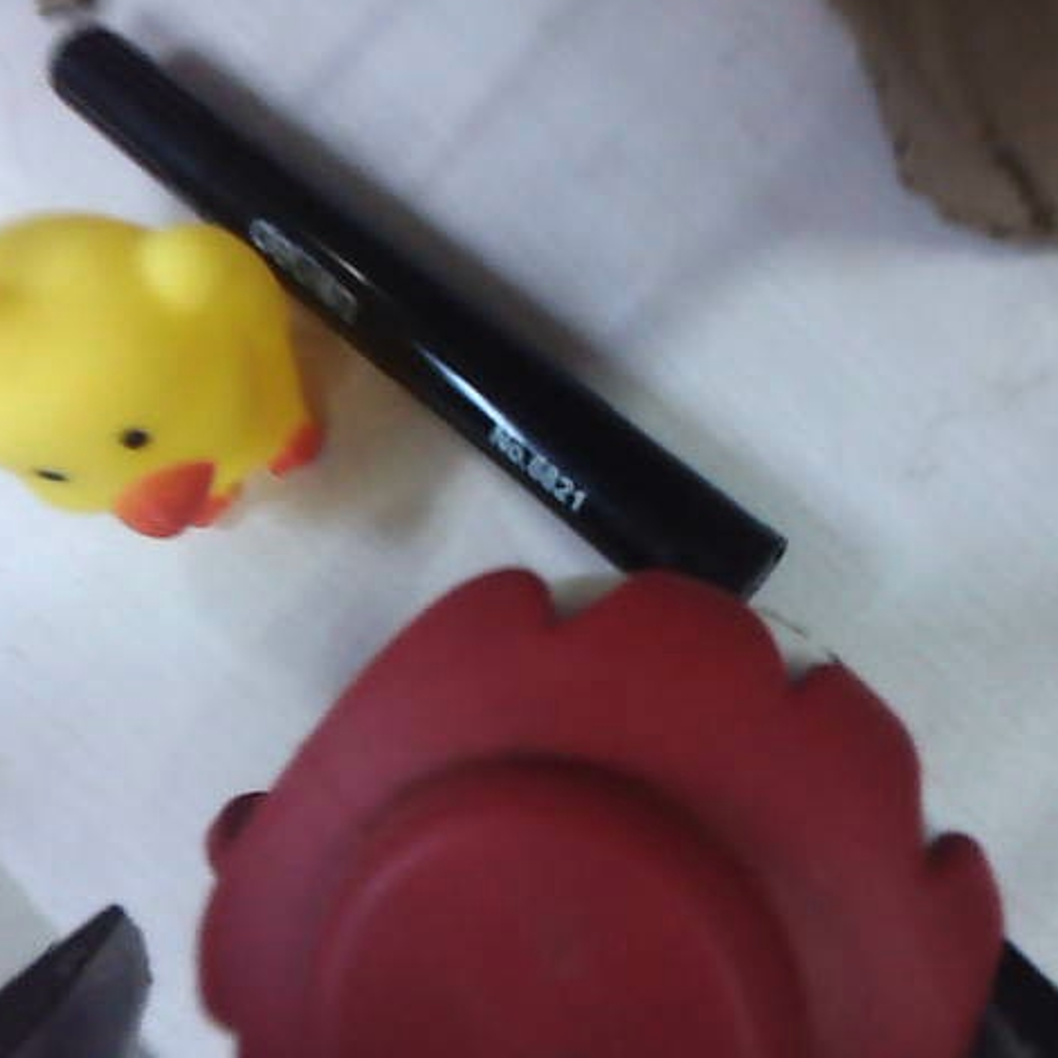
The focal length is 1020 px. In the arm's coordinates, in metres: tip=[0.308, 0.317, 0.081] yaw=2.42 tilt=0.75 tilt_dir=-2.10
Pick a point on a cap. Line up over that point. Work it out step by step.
Cap: pixel (603, 877)
Where the gripper would land: (544, 913)
Gap right in the image ≈ 0.011 m
Gap up in the image ≈ 0.007 m
Image right, in the arm's axes = (cos(yaw), sin(yaw)) = (cos(2.42), sin(2.42)) = (-0.751, 0.661)
Image up, in the arm's axes = (-sin(yaw), cos(yaw)) = (-0.661, -0.751)
Move = gap right · image right + gap up · image up = 0.011 · (-0.751, 0.661) + 0.007 · (-0.661, -0.751) = (-0.013, 0.002) m
New position = tip + move = (0.308, 0.317) + (-0.013, 0.002) = (0.295, 0.319) m
Length of the move = √((-0.013)² + 0.002²) = 0.013 m
Lined up before the move (within 0.02 m)? 0.013 < 0.02, so yes
